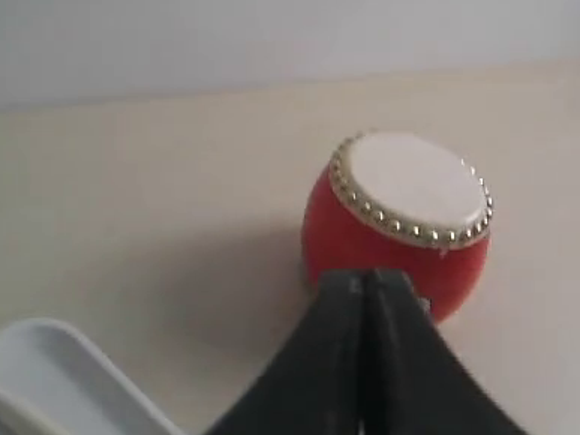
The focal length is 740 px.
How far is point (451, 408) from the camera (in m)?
0.08
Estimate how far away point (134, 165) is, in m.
0.62
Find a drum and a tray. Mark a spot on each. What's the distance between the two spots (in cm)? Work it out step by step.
Drum: at (399, 216), depth ≈ 48.7 cm
Tray: at (53, 363), depth ≈ 45.0 cm
Difference in the image plane ≈ 22.7 cm
Depth difference = 48.7 - 45.0 = 3.7 cm
Distance = √(difference in the image plane² + depth difference²) = √(22.7² + 3.7²) = 23.0 cm
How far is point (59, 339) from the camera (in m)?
0.46
